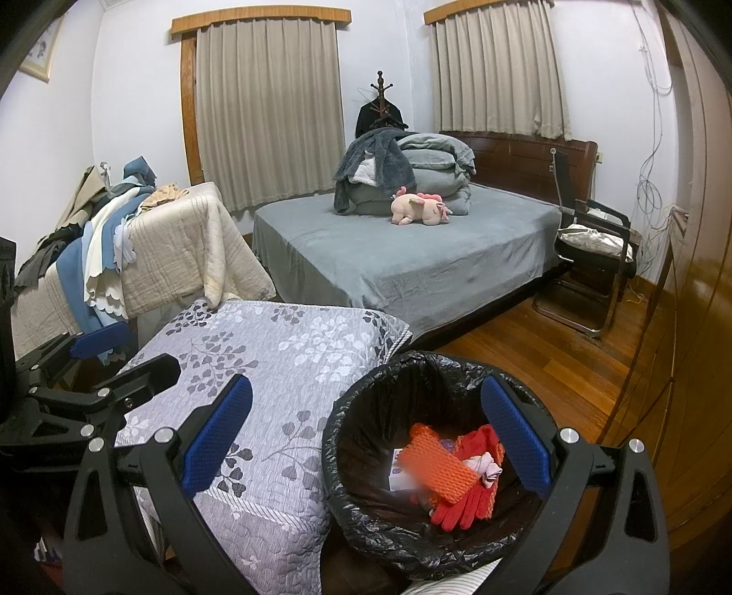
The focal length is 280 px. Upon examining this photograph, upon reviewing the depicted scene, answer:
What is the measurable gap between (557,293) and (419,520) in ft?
5.68

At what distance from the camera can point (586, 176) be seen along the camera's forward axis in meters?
1.49

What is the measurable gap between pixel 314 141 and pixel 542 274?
93.96 inches

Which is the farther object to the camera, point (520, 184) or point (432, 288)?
point (520, 184)

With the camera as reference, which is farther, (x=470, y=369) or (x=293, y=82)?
(x=293, y=82)

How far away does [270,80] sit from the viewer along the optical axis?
6.322 feet

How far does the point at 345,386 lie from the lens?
1.481 feet

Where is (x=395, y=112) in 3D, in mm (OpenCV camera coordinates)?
(311, -2079, 2600)

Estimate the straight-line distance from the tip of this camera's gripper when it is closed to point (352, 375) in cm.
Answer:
36.0

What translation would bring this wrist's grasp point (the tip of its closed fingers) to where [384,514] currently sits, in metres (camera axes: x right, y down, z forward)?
(0.019, 0.210, 0.124)

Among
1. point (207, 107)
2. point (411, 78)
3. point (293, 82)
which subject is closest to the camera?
point (207, 107)

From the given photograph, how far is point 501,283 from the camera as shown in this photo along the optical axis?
4.152ft

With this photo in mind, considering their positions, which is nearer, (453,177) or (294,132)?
(453,177)

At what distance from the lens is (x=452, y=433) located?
449mm

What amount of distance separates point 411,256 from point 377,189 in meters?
0.72

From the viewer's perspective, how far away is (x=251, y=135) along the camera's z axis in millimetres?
2128

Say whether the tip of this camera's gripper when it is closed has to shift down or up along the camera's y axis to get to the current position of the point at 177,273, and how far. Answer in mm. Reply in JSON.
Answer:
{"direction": "up", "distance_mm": 115}

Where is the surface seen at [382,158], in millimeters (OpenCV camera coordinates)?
(87, -805, 1445)

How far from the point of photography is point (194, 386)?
0.46m

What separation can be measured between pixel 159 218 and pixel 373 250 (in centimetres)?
75.4

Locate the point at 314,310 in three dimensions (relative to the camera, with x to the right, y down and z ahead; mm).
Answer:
(-126, 24, 662)

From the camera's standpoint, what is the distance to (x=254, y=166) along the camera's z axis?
2.29 metres

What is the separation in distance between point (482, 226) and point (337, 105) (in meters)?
2.17

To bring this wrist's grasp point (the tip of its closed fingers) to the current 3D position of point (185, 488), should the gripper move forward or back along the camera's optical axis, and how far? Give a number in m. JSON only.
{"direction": "back", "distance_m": 0.076}

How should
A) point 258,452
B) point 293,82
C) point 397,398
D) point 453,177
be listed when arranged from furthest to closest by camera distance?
point 293,82 > point 453,177 > point 397,398 > point 258,452

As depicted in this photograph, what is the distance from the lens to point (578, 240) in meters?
1.09

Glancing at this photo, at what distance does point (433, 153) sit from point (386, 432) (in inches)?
57.14
